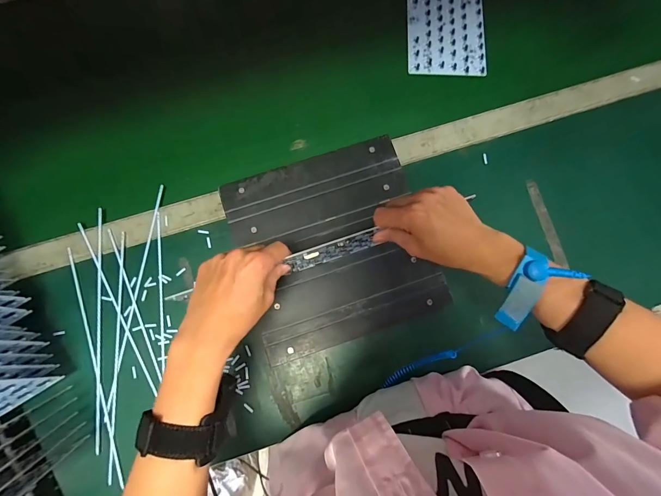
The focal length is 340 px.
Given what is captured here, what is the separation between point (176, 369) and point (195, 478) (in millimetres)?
74

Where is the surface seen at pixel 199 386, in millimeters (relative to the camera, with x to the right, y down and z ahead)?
(-96, 101, 245)

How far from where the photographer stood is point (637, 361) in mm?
251

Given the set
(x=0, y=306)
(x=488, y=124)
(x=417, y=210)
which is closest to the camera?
(x=417, y=210)

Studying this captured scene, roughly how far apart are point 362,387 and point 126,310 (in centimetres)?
32.6

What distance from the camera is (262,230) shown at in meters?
0.450

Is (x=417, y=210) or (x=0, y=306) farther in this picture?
(x=0, y=306)

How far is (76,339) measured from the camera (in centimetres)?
43.5

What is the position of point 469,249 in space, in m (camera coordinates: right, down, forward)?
(0.119, 0.002, 0.289)

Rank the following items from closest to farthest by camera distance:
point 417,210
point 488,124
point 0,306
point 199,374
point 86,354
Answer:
point 199,374 < point 417,210 < point 0,306 < point 86,354 < point 488,124

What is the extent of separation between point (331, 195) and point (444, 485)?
342mm

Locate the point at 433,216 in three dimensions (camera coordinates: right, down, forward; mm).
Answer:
(89, -27, 290)

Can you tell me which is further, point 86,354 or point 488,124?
point 488,124

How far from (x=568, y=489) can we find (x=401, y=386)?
211 mm

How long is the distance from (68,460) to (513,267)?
0.553 meters

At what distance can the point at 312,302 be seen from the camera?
431 millimetres

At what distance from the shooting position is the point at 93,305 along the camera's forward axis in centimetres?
44.2

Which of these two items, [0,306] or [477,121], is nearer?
[0,306]

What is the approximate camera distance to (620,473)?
16.3 cm

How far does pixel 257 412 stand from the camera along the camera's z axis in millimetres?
425

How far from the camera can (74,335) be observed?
1.434 ft

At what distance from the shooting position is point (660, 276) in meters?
0.772

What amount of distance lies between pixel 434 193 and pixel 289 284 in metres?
0.216
